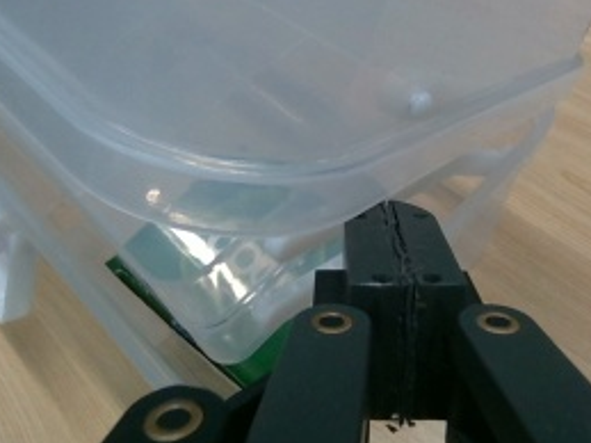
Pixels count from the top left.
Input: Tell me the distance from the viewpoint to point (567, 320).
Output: ~239 mm
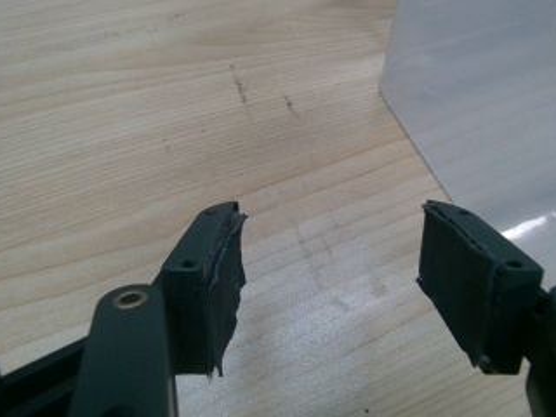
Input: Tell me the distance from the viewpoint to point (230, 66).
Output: ~207 mm
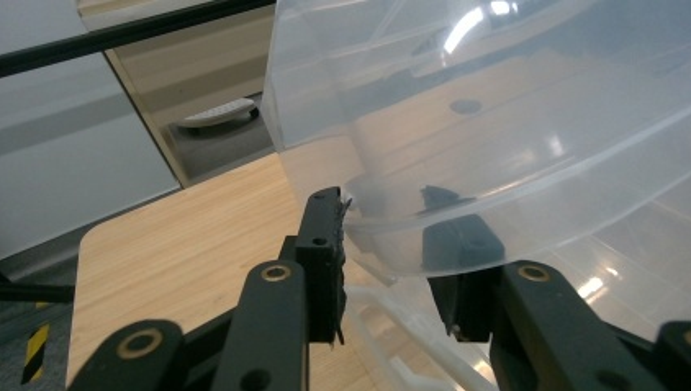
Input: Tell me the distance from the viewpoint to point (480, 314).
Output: ~81 mm
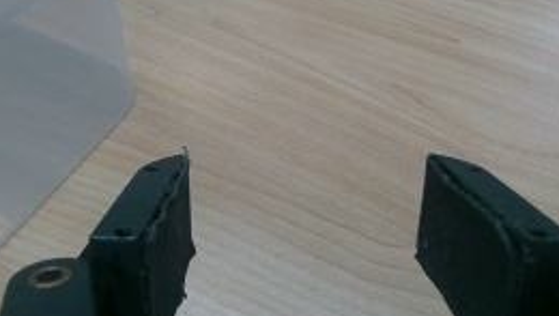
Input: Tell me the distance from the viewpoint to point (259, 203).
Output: ~214 mm
